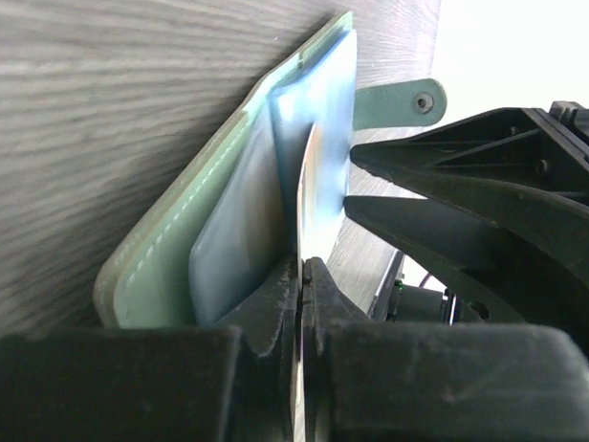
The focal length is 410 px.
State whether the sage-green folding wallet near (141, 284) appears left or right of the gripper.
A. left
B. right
A
